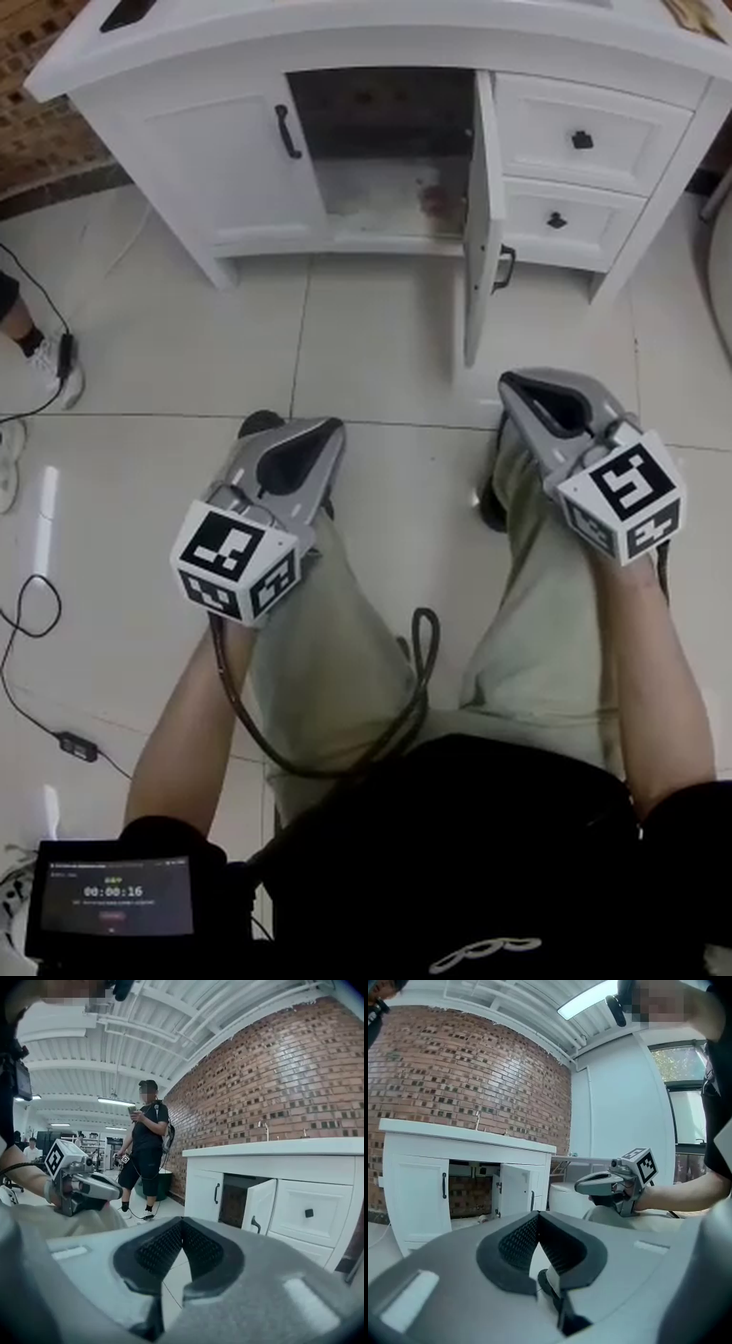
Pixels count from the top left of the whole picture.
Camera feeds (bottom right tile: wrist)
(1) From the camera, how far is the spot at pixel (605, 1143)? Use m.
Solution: Approx. 1.34m
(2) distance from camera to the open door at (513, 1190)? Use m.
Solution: Approx. 0.44m
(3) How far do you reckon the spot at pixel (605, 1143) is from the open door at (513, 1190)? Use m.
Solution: Approx. 1.31m
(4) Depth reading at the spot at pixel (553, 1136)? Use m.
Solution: Approx. 1.50m
